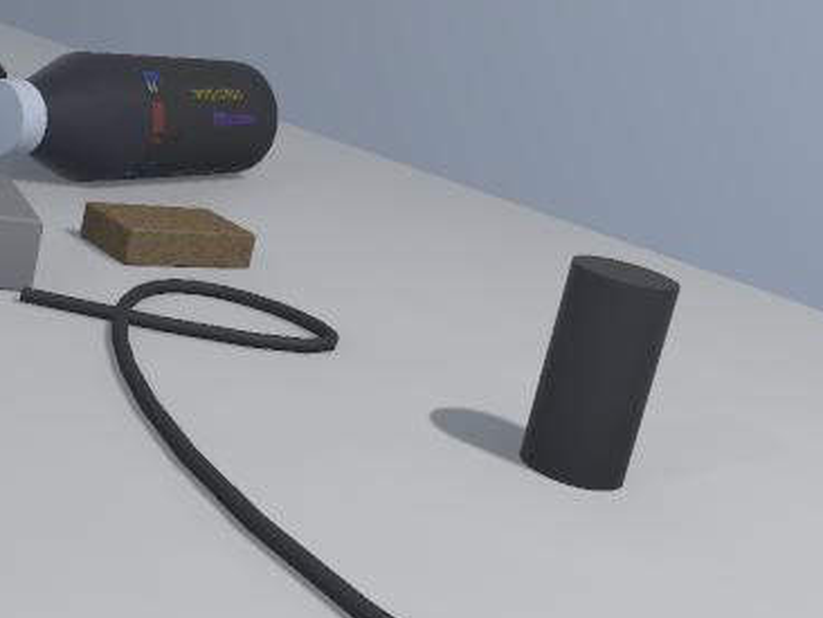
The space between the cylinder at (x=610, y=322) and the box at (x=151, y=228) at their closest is 153 millimetres.
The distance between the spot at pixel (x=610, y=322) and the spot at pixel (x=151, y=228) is 182 millimetres.
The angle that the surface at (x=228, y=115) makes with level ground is 74 deg.
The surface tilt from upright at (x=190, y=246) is 1 deg.
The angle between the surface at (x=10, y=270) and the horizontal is 90 deg.
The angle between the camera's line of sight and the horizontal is 14 deg.
